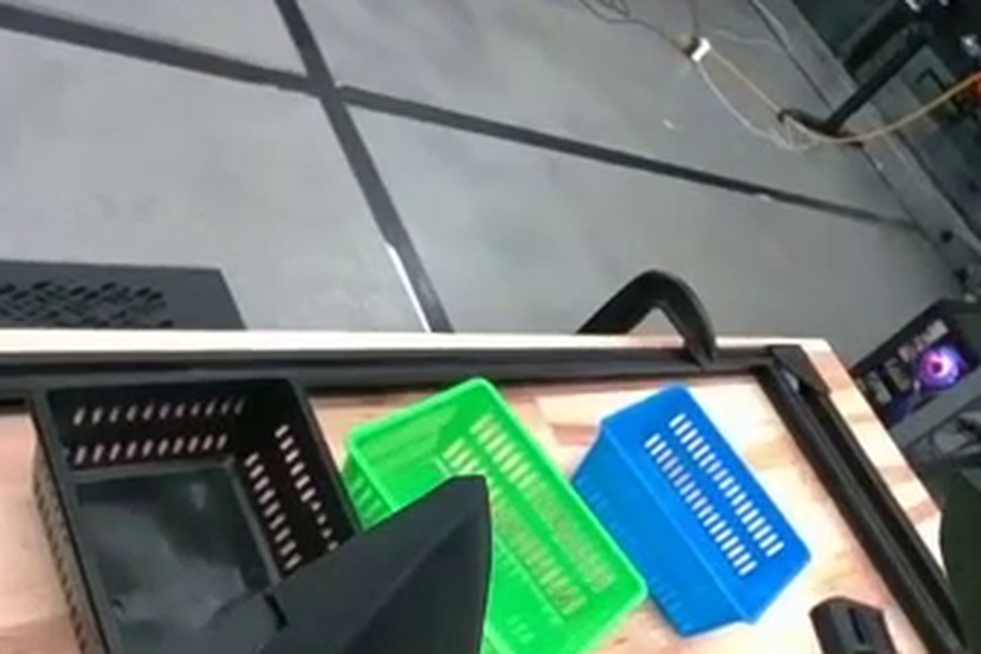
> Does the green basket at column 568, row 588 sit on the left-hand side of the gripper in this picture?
Yes.
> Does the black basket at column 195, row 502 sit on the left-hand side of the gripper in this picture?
Yes.
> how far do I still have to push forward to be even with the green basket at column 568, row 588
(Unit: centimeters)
34.6 cm.
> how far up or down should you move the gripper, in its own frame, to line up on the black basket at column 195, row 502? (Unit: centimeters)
15.2 cm down.
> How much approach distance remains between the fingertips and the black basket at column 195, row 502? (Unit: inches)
10.9 in.
